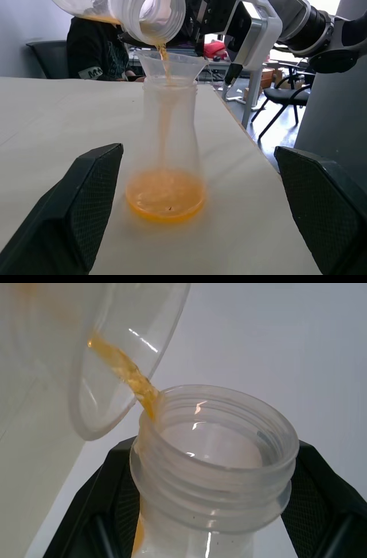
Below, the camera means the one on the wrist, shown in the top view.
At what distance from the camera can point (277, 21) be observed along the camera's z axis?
0.629 ft

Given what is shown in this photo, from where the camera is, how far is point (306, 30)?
0.289m

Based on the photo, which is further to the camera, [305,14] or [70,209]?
[305,14]

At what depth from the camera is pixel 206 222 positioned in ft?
0.700

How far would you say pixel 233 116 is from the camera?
48.5cm

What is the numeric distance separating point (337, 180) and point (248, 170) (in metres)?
0.244

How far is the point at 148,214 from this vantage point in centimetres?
21.3

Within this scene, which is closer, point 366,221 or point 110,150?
point 366,221

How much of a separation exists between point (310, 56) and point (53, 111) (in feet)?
1.537

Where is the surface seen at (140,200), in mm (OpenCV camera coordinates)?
(-43, 63, 228)

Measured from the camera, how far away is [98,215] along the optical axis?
0.239 ft

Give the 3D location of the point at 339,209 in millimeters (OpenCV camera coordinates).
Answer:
(44, 20, 63)

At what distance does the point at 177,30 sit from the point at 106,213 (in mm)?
151

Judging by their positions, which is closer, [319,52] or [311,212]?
[311,212]

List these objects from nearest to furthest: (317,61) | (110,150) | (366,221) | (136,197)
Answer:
(366,221) → (110,150) → (136,197) → (317,61)

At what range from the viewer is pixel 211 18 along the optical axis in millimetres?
190

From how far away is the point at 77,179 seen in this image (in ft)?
0.214

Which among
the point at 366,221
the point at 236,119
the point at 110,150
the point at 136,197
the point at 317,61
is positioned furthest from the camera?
the point at 236,119

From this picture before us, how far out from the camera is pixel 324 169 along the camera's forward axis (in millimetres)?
70

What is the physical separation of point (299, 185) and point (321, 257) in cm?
2.3

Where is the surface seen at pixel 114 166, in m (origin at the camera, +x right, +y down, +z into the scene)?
(-0.028, 0.012, 0.090)

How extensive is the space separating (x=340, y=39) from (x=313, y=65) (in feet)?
0.155

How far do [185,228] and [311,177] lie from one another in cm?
15.4
